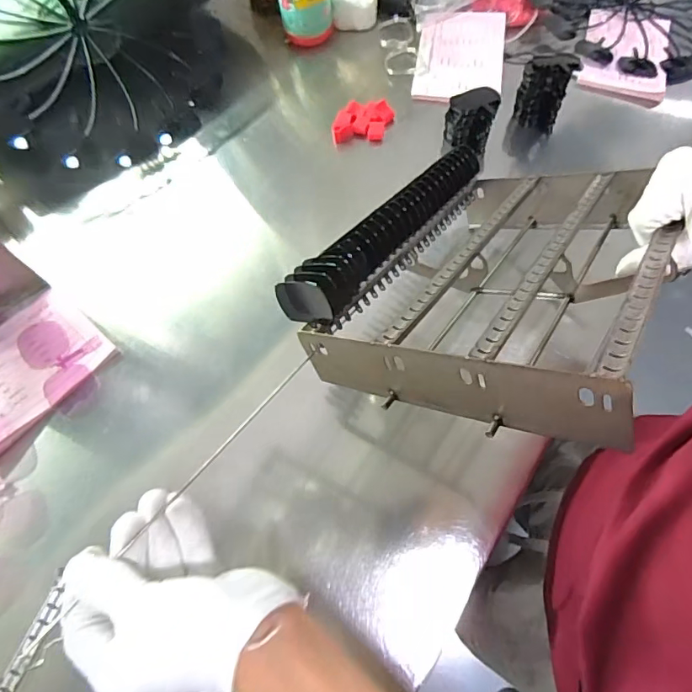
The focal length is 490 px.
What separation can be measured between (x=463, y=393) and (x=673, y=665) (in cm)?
19.2

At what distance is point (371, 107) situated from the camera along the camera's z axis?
0.675 metres

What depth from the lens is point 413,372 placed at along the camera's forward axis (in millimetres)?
351

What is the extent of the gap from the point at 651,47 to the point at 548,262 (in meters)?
0.598

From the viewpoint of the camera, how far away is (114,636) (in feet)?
0.966

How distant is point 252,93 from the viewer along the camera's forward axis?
2.313ft

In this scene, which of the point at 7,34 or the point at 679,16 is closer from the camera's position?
the point at 7,34

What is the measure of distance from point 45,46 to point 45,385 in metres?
0.405

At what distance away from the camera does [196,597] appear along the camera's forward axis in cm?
28.8

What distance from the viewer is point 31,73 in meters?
0.609

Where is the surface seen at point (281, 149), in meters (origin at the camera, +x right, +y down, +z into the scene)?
(-0.162, -0.519, 1.297)

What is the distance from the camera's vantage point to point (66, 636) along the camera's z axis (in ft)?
0.988

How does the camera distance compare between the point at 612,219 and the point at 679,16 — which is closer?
the point at 612,219

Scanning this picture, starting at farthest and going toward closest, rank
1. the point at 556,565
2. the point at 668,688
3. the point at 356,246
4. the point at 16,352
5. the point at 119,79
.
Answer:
the point at 119,79 > the point at 16,352 > the point at 556,565 > the point at 356,246 > the point at 668,688

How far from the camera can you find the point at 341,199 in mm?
1442

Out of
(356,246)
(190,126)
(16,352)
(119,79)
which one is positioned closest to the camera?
(356,246)

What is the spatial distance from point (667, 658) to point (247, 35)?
931 mm

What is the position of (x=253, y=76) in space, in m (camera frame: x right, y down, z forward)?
(-0.148, -0.449, 0.818)

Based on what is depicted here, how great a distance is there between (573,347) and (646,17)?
0.536 metres

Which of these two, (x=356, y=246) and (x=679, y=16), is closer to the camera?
(x=356, y=246)

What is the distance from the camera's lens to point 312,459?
134.5 centimetres

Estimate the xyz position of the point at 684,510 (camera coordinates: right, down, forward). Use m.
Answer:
(0.222, 0.107, 0.307)

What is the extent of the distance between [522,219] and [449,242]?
4.25 inches
